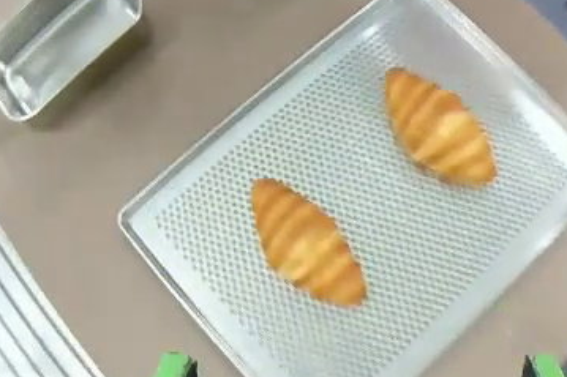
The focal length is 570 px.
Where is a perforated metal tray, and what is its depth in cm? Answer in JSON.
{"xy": [439, 246], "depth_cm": 54.5}
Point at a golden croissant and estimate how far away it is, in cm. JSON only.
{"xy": [305, 246], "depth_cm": 49.2}
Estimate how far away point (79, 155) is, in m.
0.550
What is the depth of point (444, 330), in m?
0.525
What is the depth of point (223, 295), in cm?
52.6
